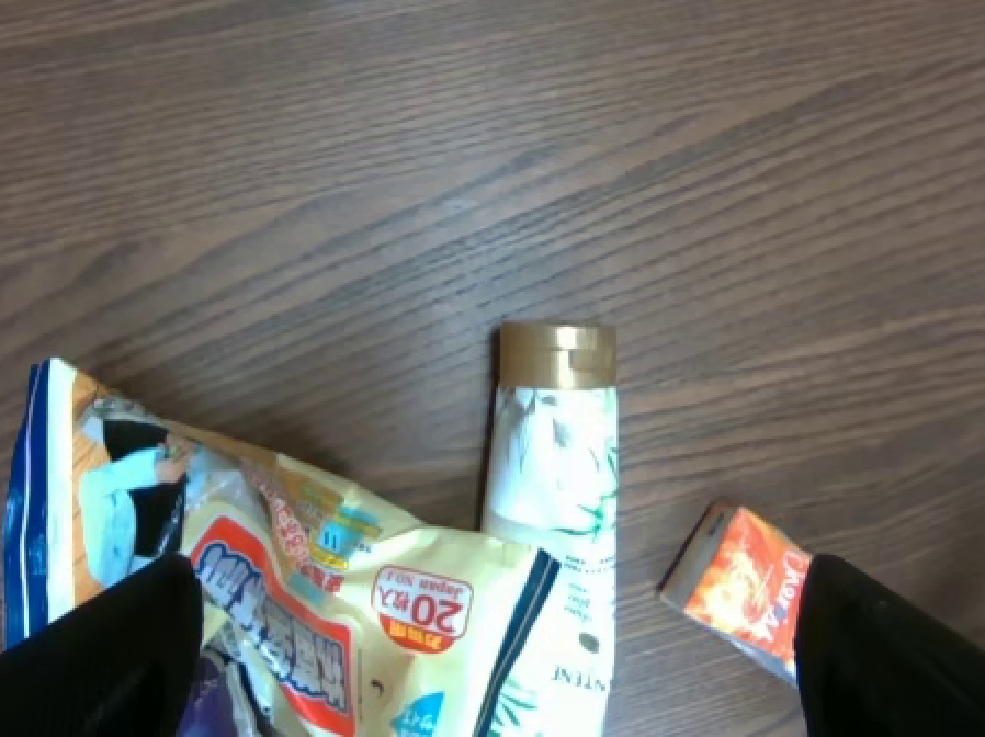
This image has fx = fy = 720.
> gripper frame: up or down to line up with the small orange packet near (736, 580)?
down
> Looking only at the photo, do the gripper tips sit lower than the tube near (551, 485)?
yes
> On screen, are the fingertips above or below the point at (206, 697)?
above
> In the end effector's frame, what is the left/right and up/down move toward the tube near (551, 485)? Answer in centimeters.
right by 2.6 cm; down by 10.1 cm
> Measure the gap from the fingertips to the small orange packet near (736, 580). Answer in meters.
about 0.242 m
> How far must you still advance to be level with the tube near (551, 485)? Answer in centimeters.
about 15.7 cm
